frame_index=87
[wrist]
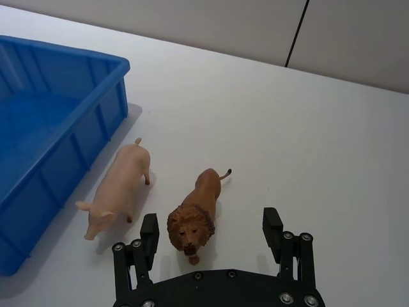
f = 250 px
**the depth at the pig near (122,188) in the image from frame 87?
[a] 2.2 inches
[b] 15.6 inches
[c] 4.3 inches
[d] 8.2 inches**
[d] 8.2 inches

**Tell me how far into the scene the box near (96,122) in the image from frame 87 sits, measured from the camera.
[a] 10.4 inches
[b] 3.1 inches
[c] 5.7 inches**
[a] 10.4 inches

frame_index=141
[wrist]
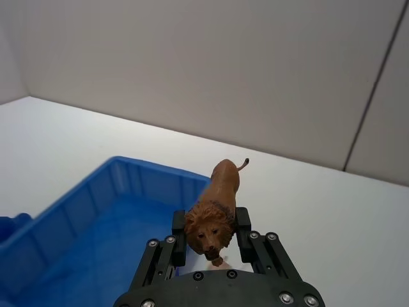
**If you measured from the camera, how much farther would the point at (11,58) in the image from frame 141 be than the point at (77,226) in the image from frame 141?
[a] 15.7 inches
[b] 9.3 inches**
[a] 15.7 inches

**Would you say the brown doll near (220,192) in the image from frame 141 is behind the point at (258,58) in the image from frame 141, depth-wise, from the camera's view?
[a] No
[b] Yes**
[a] No

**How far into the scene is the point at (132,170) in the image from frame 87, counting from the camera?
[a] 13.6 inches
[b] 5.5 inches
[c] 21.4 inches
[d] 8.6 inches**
[d] 8.6 inches

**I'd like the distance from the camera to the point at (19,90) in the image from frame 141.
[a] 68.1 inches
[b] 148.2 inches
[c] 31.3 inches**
[c] 31.3 inches

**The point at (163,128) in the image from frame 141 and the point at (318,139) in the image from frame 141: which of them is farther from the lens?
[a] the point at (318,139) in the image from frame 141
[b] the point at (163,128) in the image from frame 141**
[b] the point at (163,128) in the image from frame 141

